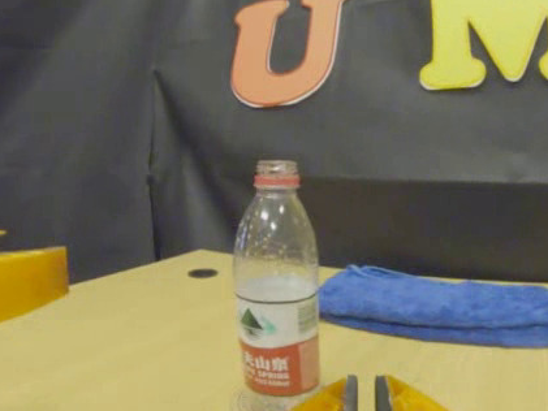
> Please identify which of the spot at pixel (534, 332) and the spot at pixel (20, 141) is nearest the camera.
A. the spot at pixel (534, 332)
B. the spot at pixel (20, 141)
A.
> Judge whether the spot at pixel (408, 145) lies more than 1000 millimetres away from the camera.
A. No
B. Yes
A.
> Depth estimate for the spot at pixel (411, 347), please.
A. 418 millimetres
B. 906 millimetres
A.
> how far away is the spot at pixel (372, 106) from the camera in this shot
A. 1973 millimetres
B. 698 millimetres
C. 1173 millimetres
B.
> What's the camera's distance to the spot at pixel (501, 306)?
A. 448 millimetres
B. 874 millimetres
A.
